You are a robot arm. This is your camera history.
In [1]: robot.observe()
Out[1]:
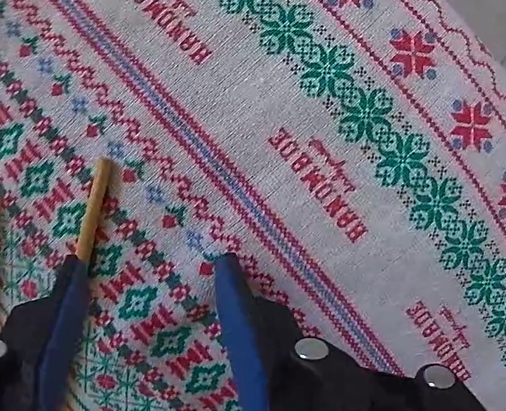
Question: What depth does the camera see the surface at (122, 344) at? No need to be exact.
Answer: 136 mm

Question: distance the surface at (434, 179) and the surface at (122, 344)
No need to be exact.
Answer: 112 mm

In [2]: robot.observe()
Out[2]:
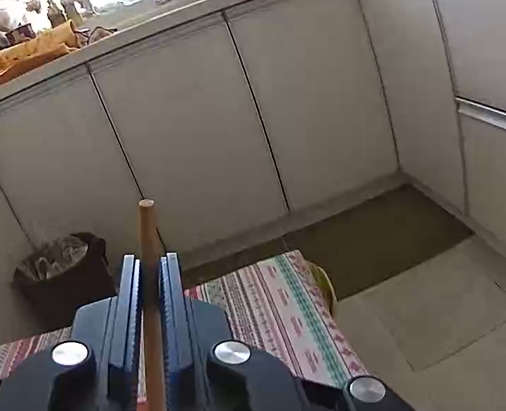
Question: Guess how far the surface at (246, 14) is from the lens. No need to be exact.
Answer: 1099 mm

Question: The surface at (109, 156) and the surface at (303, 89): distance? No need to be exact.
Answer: 589 mm

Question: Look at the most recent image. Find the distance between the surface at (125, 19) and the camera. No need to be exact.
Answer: 1501 mm

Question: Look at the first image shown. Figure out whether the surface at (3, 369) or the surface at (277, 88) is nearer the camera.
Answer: the surface at (3, 369)

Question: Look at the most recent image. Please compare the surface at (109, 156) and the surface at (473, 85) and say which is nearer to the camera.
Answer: the surface at (473, 85)

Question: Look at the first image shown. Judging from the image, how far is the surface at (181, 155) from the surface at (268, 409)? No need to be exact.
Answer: 79 mm

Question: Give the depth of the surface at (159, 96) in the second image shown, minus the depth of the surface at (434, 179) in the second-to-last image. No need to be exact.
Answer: 1011 mm

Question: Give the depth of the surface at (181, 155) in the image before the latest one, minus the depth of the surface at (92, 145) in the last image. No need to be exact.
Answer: -1019 mm

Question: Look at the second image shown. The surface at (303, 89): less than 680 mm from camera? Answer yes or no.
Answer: no

